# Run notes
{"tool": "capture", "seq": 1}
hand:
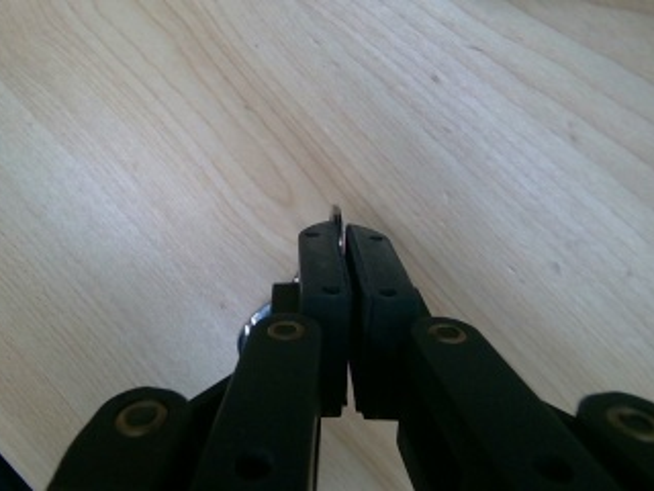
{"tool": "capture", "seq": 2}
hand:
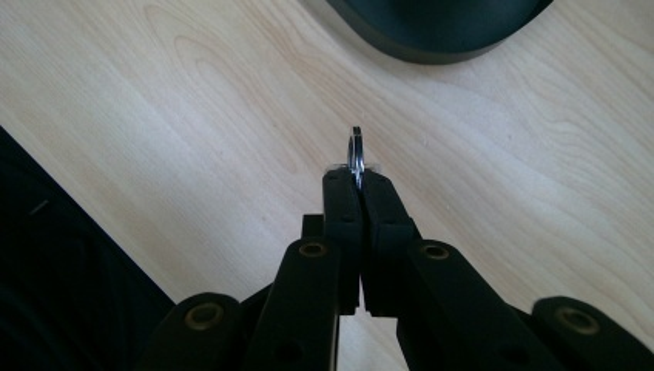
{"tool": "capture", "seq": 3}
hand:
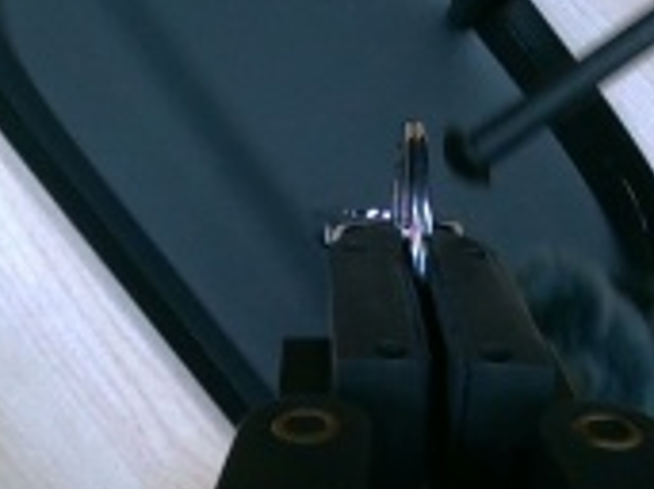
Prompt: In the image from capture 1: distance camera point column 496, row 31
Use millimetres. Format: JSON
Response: {"value_mm": 144}

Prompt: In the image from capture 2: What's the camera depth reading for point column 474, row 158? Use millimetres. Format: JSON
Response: {"value_mm": 230}

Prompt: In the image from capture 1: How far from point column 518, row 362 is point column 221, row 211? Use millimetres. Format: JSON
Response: {"value_mm": 108}

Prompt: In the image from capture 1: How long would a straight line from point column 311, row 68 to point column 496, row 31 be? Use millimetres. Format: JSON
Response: {"value_mm": 60}

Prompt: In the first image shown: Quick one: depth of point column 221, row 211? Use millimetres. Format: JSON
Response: {"value_mm": 146}

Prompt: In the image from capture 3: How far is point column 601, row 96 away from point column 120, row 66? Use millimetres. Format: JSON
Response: {"value_mm": 165}

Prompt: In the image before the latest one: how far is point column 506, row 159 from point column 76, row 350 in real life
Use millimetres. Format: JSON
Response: {"value_mm": 353}

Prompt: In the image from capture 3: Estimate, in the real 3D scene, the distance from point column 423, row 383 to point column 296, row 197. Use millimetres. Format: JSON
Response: {"value_mm": 210}

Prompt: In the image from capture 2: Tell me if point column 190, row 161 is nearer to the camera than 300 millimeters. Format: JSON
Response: {"value": true}

